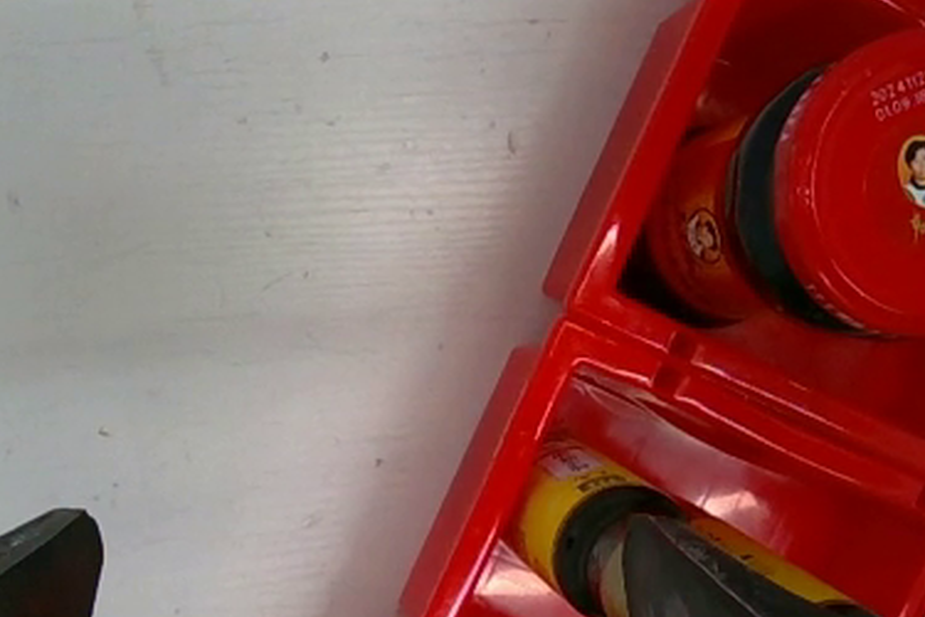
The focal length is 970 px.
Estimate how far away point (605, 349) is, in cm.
26.4
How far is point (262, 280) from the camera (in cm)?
33.0
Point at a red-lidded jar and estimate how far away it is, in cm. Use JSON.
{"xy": [889, 201], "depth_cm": 20.7}
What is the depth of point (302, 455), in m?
0.339
